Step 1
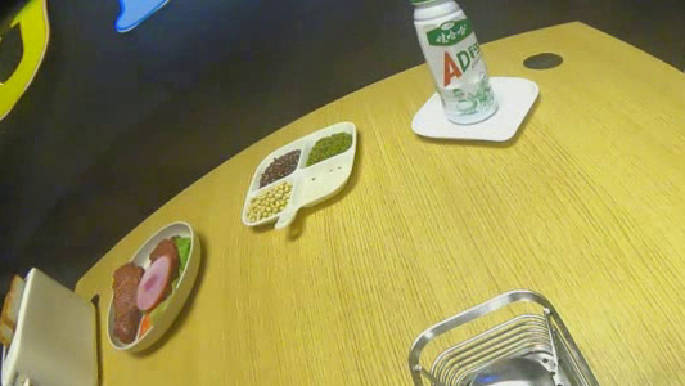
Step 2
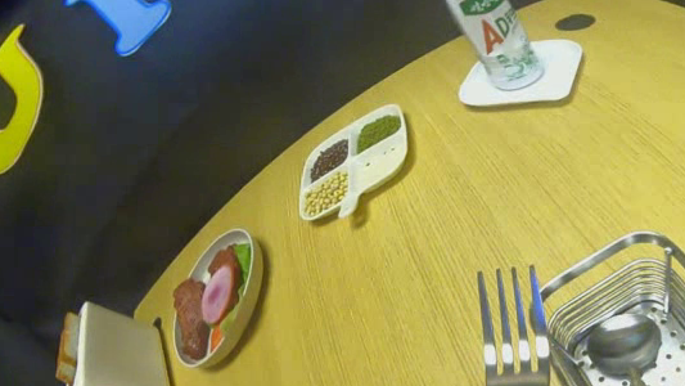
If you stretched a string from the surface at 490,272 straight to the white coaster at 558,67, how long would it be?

0.282 m

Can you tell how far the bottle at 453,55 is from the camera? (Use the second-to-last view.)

0.405 m

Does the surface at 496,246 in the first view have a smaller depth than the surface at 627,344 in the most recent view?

no

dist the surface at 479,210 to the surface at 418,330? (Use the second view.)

0.124 m

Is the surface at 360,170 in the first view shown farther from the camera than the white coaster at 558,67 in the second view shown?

yes

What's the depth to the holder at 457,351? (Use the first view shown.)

0.247 m

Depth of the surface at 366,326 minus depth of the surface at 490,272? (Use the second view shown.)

0.053 m

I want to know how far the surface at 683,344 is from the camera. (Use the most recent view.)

0.152 m

